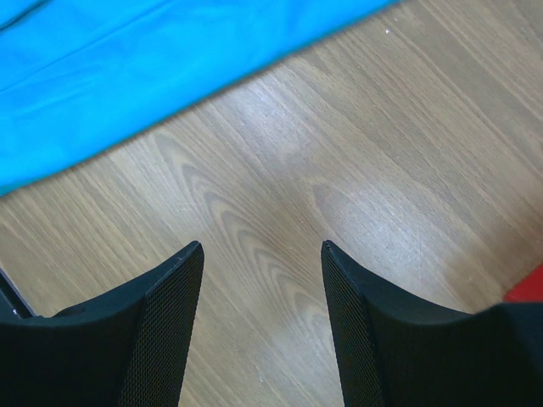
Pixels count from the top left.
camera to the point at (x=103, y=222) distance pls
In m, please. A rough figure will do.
0.28 m

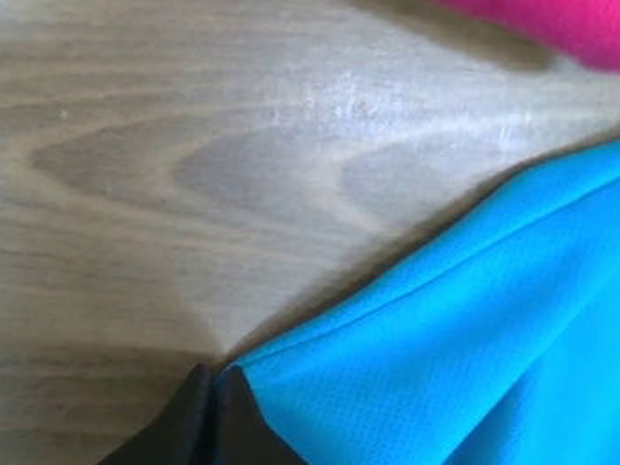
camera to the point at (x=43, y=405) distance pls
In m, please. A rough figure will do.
0.14 m

